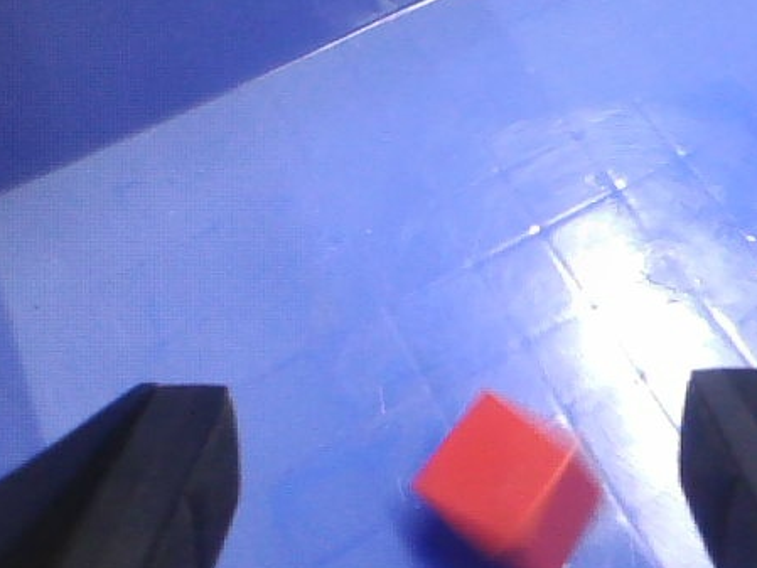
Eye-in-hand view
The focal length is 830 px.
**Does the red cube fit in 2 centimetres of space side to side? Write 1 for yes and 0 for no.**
0

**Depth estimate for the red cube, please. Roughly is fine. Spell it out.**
Twenty-two centimetres.

